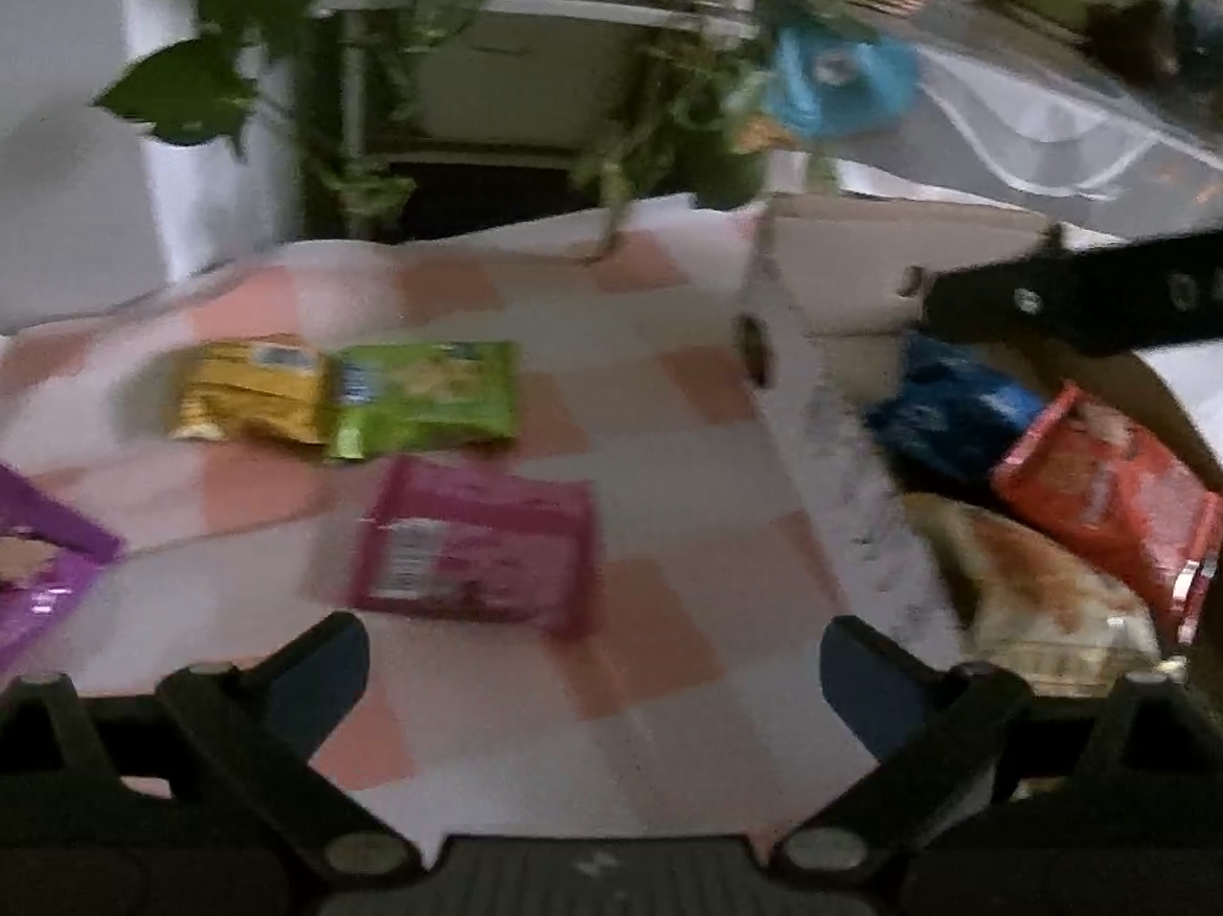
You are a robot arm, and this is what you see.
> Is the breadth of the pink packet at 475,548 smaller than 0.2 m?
Yes.
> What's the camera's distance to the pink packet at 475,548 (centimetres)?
It's 27.1 cm away.
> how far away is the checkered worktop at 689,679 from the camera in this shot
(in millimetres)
I'd say 260 mm.
